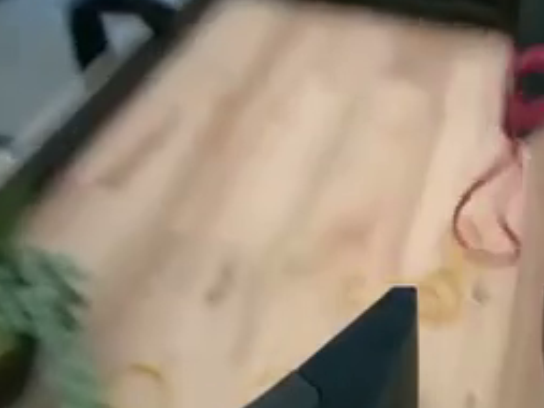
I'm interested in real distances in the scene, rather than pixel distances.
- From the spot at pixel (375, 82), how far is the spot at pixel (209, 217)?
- 20.2 cm
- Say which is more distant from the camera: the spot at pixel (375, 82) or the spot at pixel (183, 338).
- the spot at pixel (375, 82)
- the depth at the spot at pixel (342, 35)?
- 65.1 cm
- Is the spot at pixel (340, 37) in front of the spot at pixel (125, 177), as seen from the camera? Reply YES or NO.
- NO
